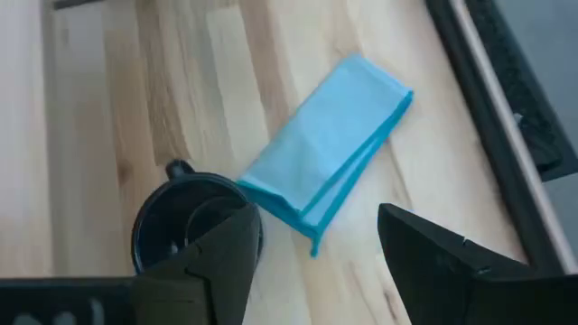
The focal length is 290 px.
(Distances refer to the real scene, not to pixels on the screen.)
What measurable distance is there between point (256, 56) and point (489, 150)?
287 millimetres

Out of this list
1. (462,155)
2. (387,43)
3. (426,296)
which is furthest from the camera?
(387,43)

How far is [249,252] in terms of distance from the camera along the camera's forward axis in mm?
89

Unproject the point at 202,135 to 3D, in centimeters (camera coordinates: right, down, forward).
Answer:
(-9.9, -3.3, 33.5)

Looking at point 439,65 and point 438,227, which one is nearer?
point 438,227

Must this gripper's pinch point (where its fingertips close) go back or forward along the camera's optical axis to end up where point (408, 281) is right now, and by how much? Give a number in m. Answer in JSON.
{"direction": "back", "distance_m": 0.025}

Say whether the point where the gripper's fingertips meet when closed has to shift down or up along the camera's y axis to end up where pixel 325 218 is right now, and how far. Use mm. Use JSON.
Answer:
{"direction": "down", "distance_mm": 36}

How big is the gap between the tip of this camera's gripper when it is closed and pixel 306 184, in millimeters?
196

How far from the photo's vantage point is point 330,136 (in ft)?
1.036

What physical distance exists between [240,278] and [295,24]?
35.0 cm

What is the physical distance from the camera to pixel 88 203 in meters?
0.321

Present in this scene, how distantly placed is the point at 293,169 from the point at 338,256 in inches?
4.01

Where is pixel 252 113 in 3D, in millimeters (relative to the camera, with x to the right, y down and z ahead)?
(-43, -60, 339)

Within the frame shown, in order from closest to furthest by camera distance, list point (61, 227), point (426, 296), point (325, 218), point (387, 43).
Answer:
point (426, 296) < point (61, 227) < point (325, 218) < point (387, 43)

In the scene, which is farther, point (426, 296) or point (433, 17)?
point (433, 17)

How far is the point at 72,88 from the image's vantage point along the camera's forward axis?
0.351 meters

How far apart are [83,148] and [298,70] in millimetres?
266

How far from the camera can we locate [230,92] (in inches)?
13.61

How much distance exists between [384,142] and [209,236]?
28.5 centimetres

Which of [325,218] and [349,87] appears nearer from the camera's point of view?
[325,218]

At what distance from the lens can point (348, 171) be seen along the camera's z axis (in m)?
0.309

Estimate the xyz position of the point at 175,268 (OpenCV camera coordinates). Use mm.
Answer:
(-24, 22, 61)

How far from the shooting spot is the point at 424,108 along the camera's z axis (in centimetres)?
33.5

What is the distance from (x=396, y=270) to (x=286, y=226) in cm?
22.5

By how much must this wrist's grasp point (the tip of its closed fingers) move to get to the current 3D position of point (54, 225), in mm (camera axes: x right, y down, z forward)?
(-151, 18, 64)

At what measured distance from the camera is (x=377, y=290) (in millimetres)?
295

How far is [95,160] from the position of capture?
331 millimetres
